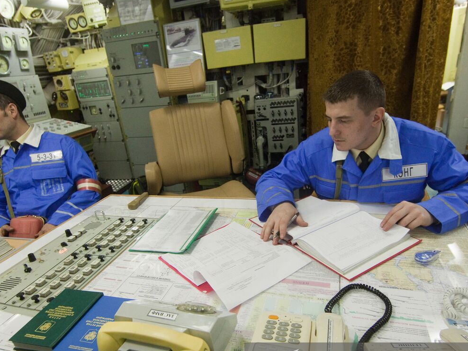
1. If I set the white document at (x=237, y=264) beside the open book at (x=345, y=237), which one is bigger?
The open book.
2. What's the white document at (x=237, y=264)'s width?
About 18.9 cm.
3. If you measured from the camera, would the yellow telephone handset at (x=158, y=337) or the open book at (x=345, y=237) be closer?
The yellow telephone handset.
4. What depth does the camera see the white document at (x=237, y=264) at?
About 86.4 cm.
